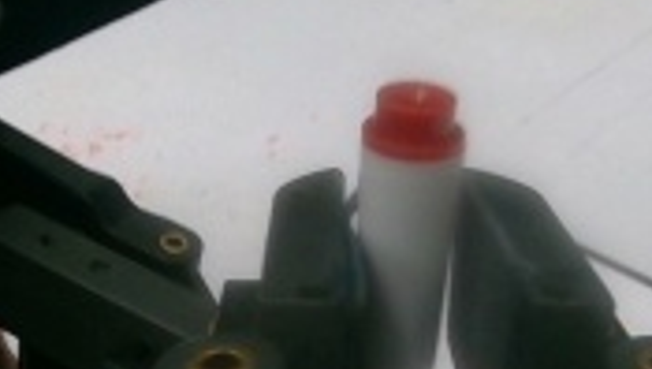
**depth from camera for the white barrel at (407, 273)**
88 millimeters.

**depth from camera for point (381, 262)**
88 millimeters.

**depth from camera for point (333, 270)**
79 millimeters.

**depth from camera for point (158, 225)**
148 millimeters.

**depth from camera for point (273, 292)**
75 millimeters.

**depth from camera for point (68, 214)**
147 millimeters.

